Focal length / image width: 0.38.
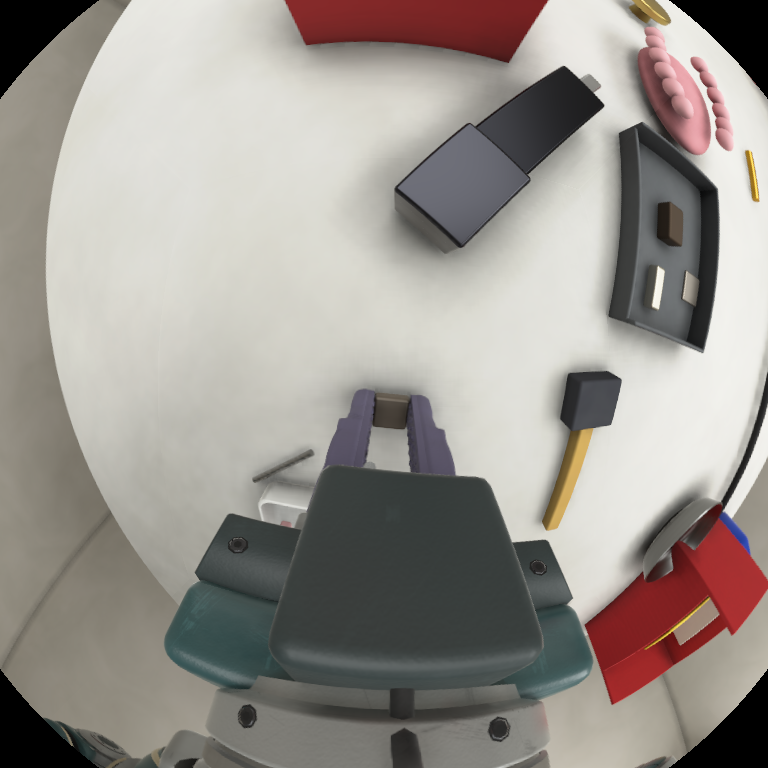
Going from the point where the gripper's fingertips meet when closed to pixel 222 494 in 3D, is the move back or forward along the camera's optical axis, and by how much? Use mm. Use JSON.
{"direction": "forward", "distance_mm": 44}

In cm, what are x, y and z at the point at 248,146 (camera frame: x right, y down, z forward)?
(-8.0, -14.1, 11.6)

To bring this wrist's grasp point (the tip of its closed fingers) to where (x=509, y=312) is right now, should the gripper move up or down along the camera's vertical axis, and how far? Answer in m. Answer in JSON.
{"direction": "up", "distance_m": 0.053}

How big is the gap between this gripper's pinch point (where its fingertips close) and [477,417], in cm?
5.6

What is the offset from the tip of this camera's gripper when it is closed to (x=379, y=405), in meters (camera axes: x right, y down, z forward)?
(-0.007, 0.000, -0.009)

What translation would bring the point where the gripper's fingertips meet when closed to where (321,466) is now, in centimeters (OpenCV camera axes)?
(-4.8, 4.5, 2.5)

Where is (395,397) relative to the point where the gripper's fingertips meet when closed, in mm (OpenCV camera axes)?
(2, -5, -9)

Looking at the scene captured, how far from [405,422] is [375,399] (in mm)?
22

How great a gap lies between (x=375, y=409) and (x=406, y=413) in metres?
0.02

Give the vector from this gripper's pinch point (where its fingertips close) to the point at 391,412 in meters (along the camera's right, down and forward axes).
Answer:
(0.000, 0.004, -0.007)

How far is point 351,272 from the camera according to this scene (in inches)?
5.74

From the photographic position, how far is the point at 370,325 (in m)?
0.16

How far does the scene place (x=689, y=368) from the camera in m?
0.15

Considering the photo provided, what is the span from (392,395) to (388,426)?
18mm

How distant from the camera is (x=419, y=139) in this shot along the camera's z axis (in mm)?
116

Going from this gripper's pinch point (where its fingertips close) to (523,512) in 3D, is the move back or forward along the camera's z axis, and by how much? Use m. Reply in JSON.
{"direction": "forward", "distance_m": 0.039}

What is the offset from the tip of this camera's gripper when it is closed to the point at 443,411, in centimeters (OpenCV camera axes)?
(3.2, 0.5, 0.6)

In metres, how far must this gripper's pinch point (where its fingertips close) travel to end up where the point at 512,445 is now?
0.09

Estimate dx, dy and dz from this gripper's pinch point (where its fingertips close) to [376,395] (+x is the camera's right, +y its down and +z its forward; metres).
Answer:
(-0.008, -0.006, -0.008)

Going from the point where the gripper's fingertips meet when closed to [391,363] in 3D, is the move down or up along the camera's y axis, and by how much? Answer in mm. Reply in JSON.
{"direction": "up", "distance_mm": 24}
